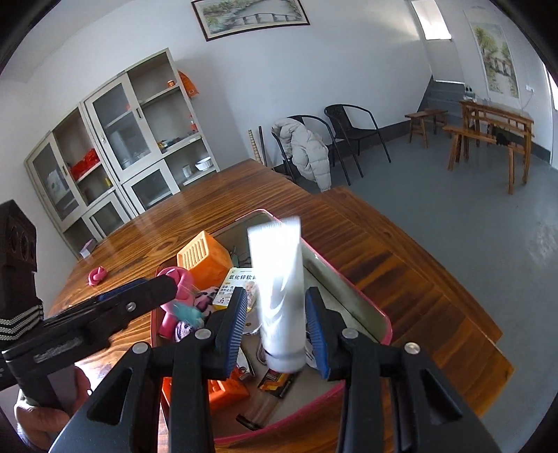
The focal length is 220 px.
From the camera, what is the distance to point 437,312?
0.150m

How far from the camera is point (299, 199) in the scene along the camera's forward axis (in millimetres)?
414

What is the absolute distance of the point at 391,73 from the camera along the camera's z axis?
202.9 centimetres

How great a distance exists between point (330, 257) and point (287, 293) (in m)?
0.166

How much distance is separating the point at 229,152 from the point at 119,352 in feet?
6.472

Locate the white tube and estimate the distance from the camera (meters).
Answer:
(279,279), 0.109 meters

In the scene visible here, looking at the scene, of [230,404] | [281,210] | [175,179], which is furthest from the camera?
[175,179]

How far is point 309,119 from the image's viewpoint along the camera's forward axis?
1.984 meters

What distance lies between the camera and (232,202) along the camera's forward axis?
51.0 cm

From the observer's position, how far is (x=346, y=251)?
0.260m

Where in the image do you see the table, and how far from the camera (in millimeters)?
(401, 279), 197 millimeters

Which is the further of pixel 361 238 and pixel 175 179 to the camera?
pixel 175 179

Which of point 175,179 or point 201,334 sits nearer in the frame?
point 201,334

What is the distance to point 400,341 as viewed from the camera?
0.480 ft

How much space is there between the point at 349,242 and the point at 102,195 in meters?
1.857

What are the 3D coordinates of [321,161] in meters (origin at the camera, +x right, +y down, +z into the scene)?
(0.396, -0.656, 1.684)

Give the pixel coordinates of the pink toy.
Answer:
(178, 279)

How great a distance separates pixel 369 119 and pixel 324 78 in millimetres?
782

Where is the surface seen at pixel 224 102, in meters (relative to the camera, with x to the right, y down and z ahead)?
(-0.460, -1.279, 1.658)

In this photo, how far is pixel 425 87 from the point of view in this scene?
230.3 cm

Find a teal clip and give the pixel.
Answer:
[187,311]
